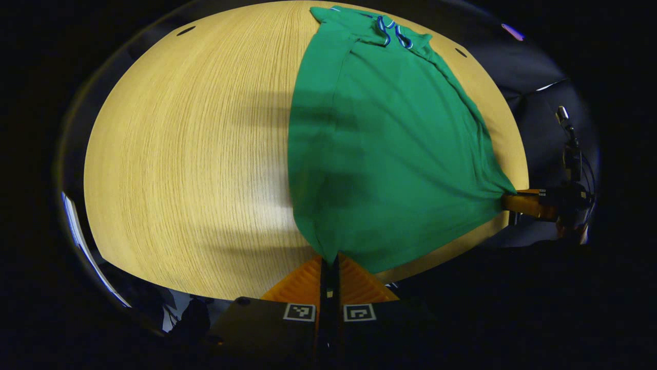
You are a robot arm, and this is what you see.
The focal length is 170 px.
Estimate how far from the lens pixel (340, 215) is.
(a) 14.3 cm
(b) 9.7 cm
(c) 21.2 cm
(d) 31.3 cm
a

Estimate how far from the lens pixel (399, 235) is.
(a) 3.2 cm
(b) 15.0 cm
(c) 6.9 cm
b

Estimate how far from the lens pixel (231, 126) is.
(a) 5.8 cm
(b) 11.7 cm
b

